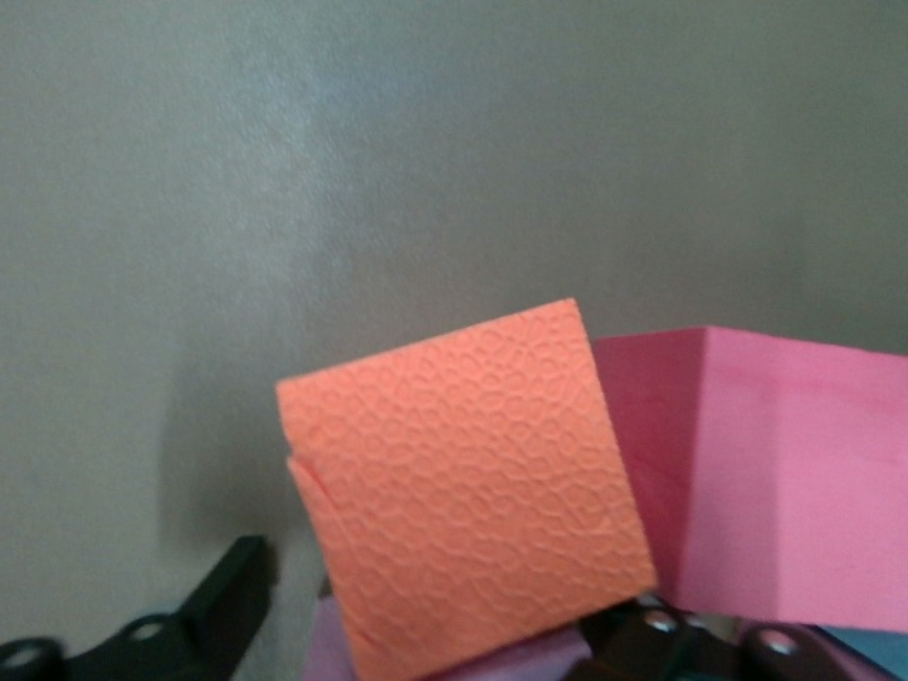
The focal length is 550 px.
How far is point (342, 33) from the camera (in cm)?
16.1
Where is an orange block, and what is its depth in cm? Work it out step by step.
Location: (458, 468)
Endpoints: (421, 342), (508, 643)
Span in pixels = √((508 - 421)² + (643 - 342)²) = 313 px
Real span ≈ 5.7 cm
Distance = focal length · real span / span in pixels = 550 · 5.7 / 313 = 10.0 cm
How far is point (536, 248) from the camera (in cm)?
16.8
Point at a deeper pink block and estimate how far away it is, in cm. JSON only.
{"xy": [763, 443], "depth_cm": 11.2}
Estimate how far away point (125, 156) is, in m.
0.151
